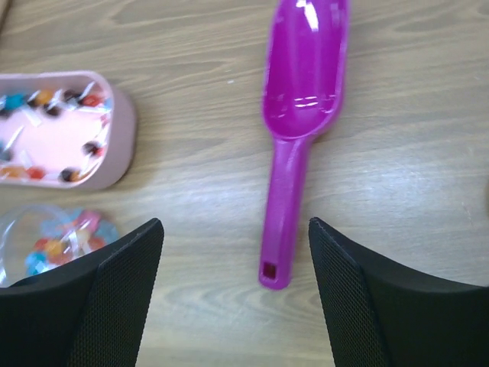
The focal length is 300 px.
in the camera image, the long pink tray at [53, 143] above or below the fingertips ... above
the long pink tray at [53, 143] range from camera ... 308 mm
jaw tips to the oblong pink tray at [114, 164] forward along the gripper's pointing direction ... 102 mm
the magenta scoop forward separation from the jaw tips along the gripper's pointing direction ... 130 mm
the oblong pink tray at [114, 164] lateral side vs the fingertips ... left
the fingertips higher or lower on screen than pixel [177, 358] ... higher
